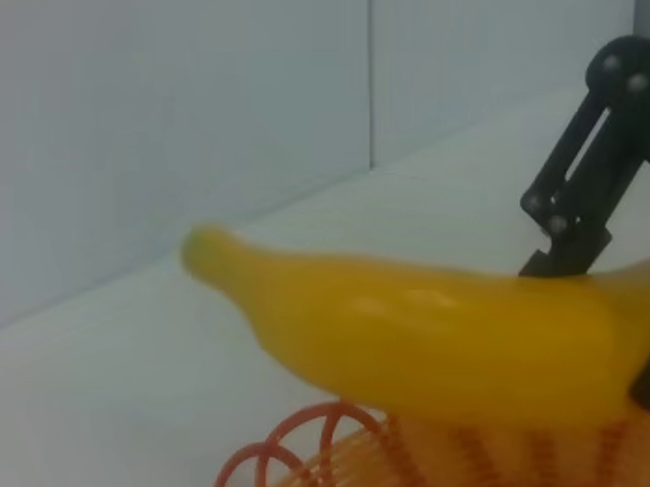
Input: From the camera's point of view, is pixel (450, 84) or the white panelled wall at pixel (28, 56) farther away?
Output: My answer is pixel (450, 84).
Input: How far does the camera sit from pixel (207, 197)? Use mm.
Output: 580 millimetres.
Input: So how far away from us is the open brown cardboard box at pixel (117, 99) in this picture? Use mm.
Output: No open brown cardboard box in view, so I can't say.
